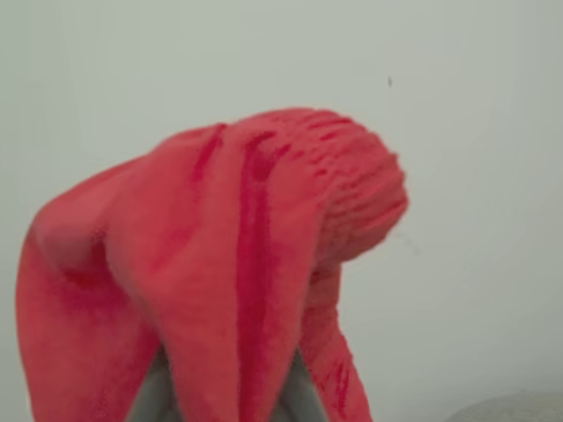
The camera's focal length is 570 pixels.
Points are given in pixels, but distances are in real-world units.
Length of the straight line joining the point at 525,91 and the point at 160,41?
approx. 35.4 cm
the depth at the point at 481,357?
approx. 62.5 cm
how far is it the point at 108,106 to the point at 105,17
approx. 8.7 cm
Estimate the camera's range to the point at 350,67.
approx. 55.4 cm
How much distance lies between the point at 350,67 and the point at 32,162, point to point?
approx. 34.9 cm
